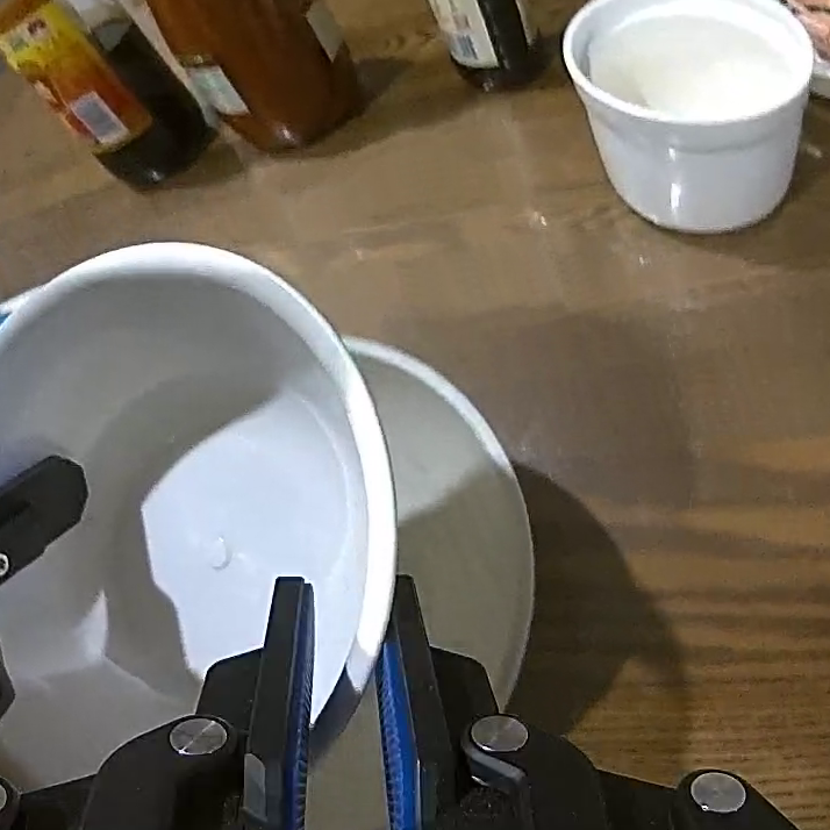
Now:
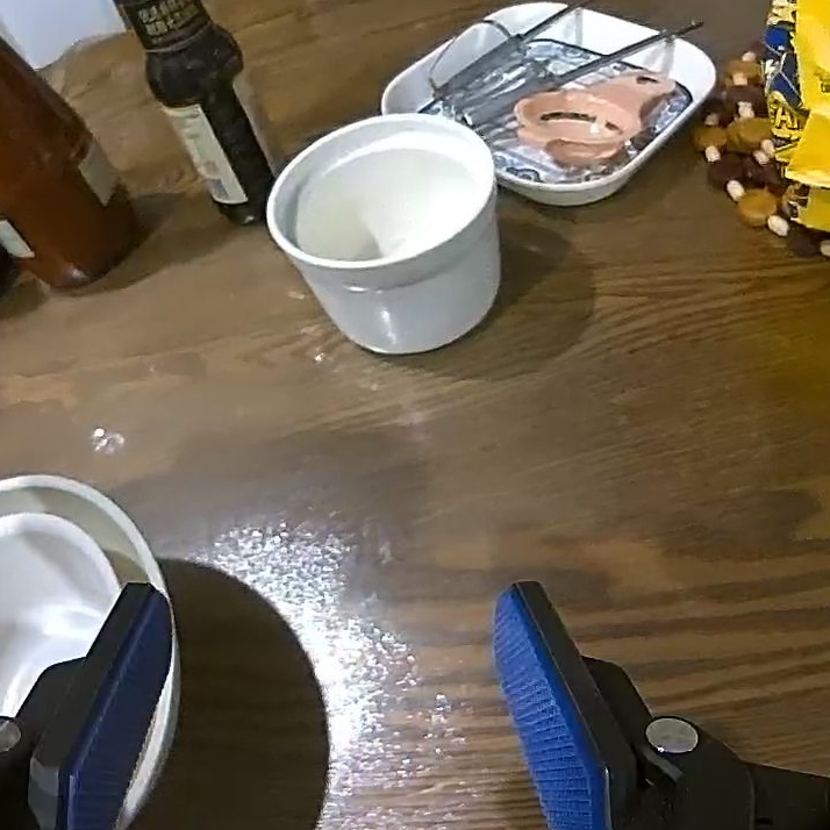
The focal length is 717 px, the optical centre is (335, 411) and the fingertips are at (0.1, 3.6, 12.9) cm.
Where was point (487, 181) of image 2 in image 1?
[801, 54]
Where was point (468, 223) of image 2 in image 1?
[793, 93]
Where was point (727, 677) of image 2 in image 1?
out of view
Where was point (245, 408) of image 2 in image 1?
[507, 285]
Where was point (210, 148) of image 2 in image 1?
[464, 0]
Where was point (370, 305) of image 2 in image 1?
[664, 176]
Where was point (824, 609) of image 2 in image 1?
out of view
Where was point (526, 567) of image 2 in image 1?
out of view
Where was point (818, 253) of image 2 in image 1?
out of view
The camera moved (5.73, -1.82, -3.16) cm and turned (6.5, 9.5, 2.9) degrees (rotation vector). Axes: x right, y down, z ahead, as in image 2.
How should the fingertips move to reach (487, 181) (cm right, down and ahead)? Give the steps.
Match in image 1: (801, 54)
Lens distortion: too large to triangulate
Depth ≈ 23.1 cm
Right of the camera ≈ 5.2 cm
Down from the camera ≈ -7.8 cm
Offset = (right, down, depth) − fingertips = (5.2, -7.8, 23.1) − (0.1, 3.6, 12.9) = (5.1, -11.4, 10.2) cm
Is that point where the fingertips would close? no
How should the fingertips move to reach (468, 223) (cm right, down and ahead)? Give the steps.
Match in image 1: (793, 93)
Lens distortion: too large to triangulate
Depth ≈ 22.4 cm
Right of the camera ≈ 4.3 cm
Down from the camera ≈ -6.1 cm
Offset = (right, down, depth) − fingertips = (4.3, -6.1, 22.4) − (0.1, 3.6, 12.9) = (4.2, -9.7, 9.5) cm
Is that point where the fingertips would close? no
